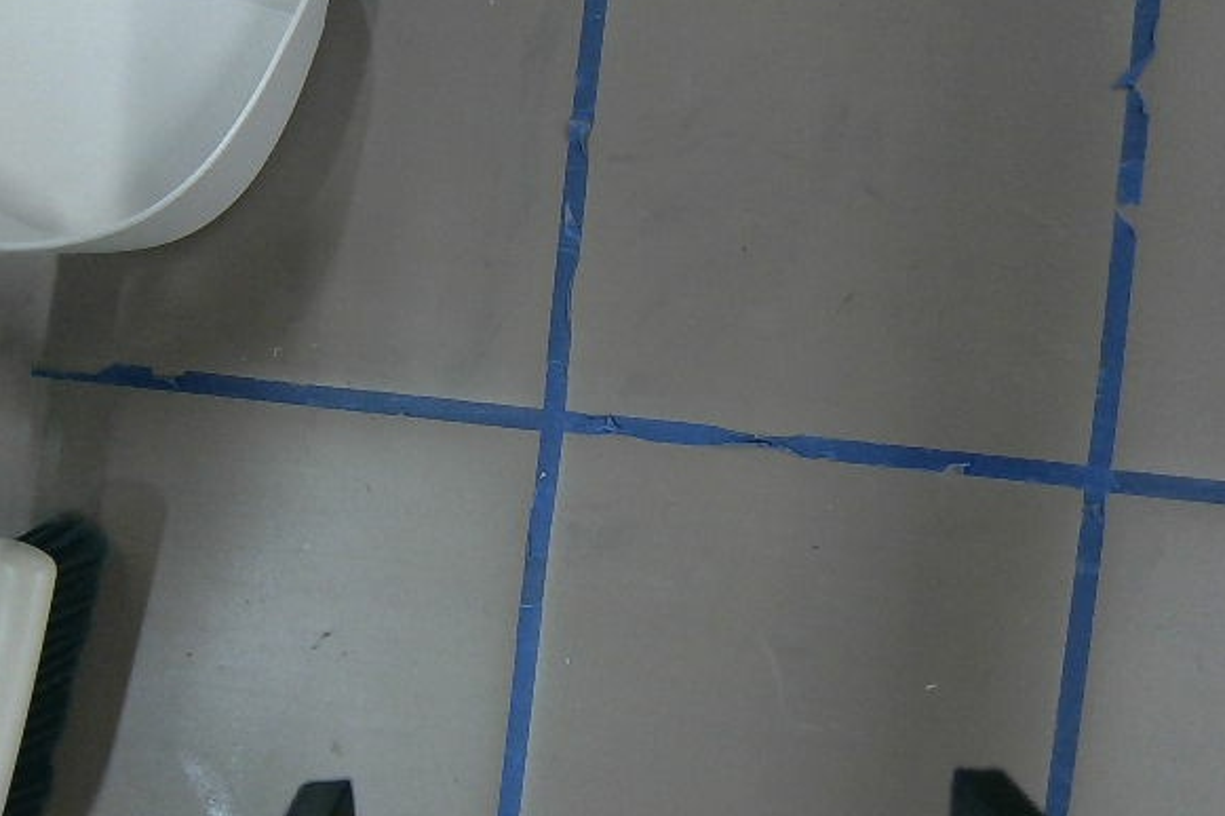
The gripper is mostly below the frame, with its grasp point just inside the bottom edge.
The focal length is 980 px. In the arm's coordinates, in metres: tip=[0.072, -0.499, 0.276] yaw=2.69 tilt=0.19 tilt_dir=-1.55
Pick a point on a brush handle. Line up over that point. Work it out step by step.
Brush handle: pixel (9, 576)
Going straight down, the gripper lands at: (658, 607)
Error right in the image ~ -0.271 m
Error up in the image ~ 0.023 m
Image right, in the arm's axes = (cos(yaw), sin(yaw)) = (cos(2.69), sin(2.69)) = (-0.900, 0.436)
Image up, in the arm's axes = (-sin(yaw), cos(yaw)) = (-0.436, -0.900)
Move = error right * image right + error up * image up = -0.271 * (-0.900, 0.436) + 0.023 * (-0.436, -0.900) = (0.234, -0.139) m
New position = tip + move = (0.072, -0.499) + (0.234, -0.139) = (0.306, -0.638) m
Length of the move = sqrt(0.234**2 + (-0.139)**2) = 0.272 m
Already lined up (within 0.02 m)? 0.272 >= 0.02, so no
